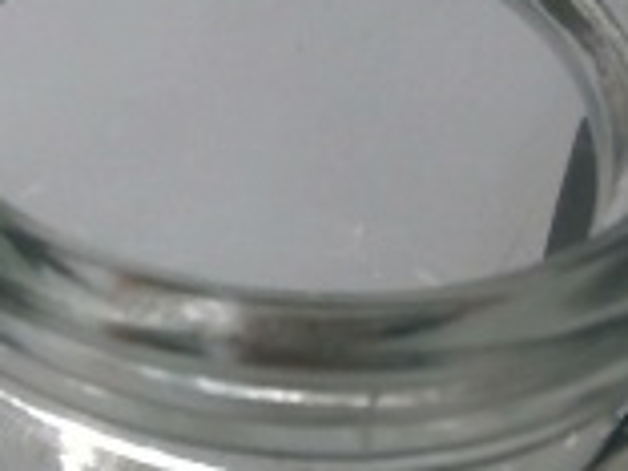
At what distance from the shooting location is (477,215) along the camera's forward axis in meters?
0.24

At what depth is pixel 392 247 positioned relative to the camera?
230mm

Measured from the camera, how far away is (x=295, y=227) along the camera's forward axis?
23.0 cm

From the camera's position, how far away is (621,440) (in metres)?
0.08

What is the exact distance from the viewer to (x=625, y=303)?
0.257ft
